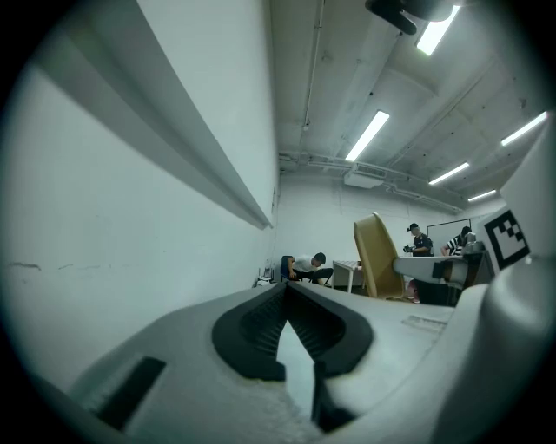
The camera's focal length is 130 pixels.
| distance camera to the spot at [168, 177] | 399mm. |
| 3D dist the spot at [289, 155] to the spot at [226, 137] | 2577mm. |
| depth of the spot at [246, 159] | 804mm. |
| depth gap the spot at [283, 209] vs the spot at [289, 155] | 455mm. |
